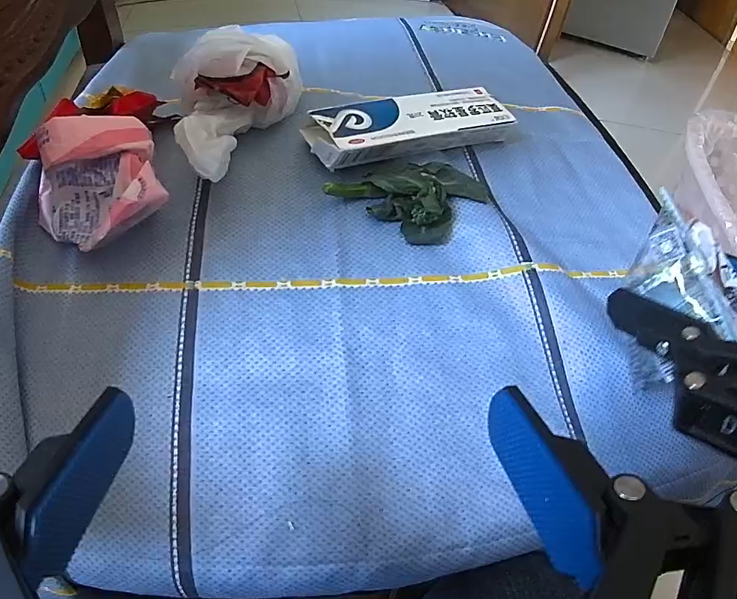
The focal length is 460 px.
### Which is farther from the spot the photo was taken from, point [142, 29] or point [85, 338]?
point [142, 29]

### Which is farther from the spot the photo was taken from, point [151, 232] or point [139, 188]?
point [151, 232]

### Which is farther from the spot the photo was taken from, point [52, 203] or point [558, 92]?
point [558, 92]

